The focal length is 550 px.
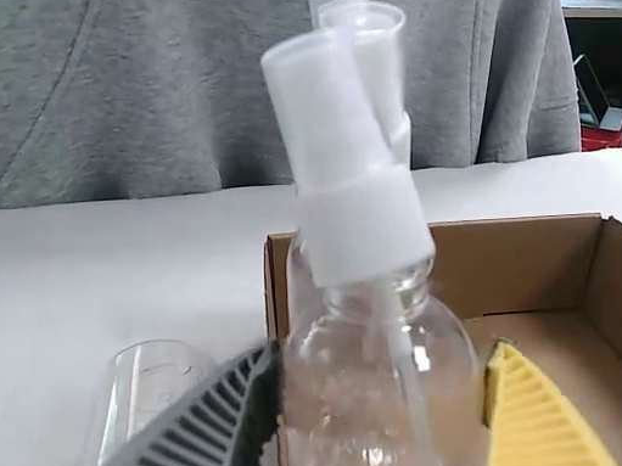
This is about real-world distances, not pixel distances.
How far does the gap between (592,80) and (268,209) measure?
1412 mm

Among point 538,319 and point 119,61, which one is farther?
point 119,61

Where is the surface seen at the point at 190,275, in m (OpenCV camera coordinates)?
(-0.065, 0.023, 0.299)

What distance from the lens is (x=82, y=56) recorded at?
0.33 metres

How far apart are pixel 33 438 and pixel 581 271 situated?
23.8 cm

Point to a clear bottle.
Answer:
[364, 424]

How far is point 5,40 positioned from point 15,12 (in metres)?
0.02

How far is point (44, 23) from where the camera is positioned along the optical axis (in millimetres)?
315

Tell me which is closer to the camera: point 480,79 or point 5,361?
point 5,361

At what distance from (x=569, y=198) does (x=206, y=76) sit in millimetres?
260

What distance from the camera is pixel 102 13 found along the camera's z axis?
31.8cm

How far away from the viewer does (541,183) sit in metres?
0.40

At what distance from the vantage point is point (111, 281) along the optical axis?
0.29 m

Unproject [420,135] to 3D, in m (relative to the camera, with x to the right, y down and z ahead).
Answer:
(0.085, -0.075, 0.423)

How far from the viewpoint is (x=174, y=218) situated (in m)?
0.35

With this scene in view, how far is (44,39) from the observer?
31.9 centimetres

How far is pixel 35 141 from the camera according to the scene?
0.35 meters

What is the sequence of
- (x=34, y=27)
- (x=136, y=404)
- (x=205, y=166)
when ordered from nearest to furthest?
1. (x=136, y=404)
2. (x=34, y=27)
3. (x=205, y=166)
